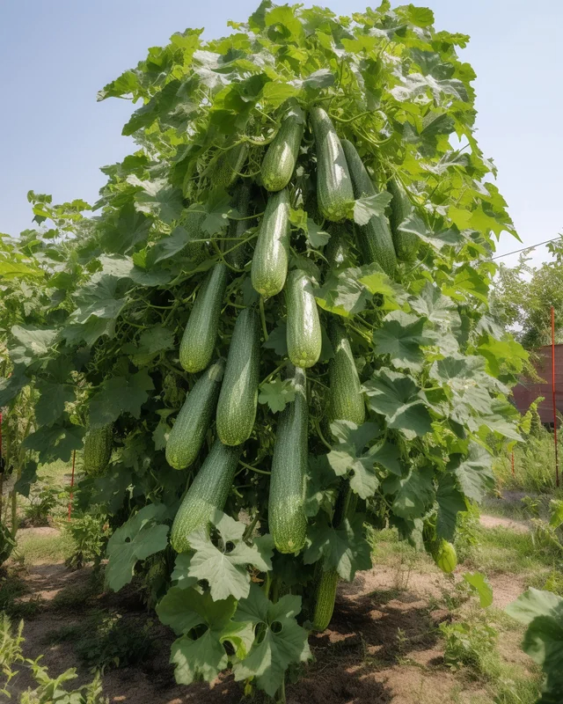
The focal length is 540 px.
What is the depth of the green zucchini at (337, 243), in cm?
250.2
